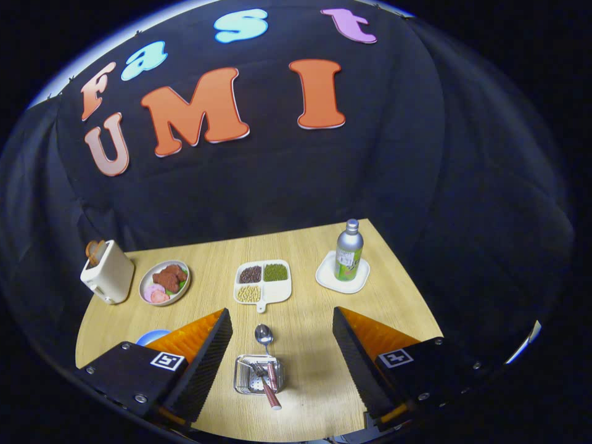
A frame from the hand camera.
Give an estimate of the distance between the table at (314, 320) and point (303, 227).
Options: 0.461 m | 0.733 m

0.461 m

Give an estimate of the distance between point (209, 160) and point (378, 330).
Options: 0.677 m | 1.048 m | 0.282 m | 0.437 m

0.677 m

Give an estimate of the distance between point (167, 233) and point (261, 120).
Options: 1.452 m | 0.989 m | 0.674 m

0.674 m

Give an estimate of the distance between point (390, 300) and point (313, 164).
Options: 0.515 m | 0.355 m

0.515 m

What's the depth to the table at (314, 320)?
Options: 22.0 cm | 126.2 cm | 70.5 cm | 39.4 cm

39.4 cm

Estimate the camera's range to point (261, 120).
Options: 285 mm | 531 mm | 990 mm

531 mm

